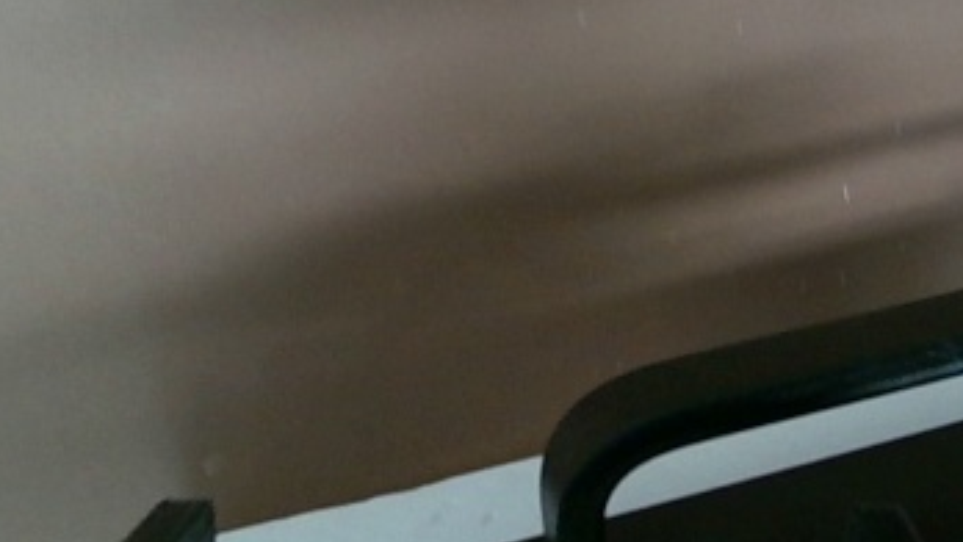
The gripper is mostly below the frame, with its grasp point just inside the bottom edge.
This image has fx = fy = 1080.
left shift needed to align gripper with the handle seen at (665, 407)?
Nope
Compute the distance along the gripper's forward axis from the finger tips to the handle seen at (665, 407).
19 millimeters
